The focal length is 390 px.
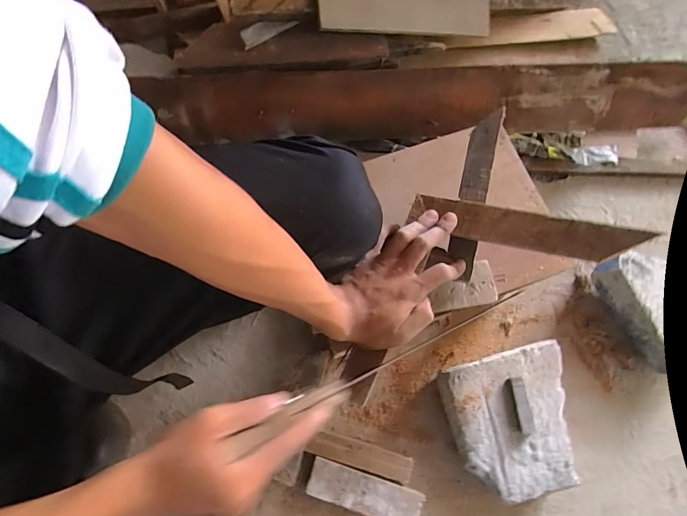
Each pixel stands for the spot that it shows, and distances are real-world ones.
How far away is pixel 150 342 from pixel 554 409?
0.567m

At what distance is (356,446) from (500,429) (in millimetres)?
219

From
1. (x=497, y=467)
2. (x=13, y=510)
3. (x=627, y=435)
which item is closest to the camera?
(x=13, y=510)

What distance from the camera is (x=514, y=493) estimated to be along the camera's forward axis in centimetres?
55.7

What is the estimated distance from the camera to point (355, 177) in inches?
13.82

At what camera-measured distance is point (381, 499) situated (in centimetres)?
57.7

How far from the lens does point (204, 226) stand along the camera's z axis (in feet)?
0.658

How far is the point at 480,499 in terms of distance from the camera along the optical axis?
60.3 cm

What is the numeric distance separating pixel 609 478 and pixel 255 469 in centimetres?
62.3

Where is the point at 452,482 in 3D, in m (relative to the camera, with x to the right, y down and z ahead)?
(0.171, 0.352, 0.612)

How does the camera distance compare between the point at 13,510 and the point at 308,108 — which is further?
the point at 308,108

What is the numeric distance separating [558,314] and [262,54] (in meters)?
0.694

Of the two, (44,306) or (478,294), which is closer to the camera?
(44,306)

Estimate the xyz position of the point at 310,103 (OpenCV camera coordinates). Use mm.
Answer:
(-62, -288, 725)

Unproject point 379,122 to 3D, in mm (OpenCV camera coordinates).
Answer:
(68, -259, 745)

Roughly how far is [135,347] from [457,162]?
430 mm

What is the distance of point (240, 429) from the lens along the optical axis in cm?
30.5

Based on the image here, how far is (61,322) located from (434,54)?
2.450ft

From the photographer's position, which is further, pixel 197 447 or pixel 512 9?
pixel 512 9

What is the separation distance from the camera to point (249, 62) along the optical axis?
675 millimetres

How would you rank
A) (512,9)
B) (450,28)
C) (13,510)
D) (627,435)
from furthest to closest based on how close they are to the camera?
1. (512,9)
2. (450,28)
3. (627,435)
4. (13,510)

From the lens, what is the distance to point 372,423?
2.077 ft

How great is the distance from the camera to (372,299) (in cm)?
39.0
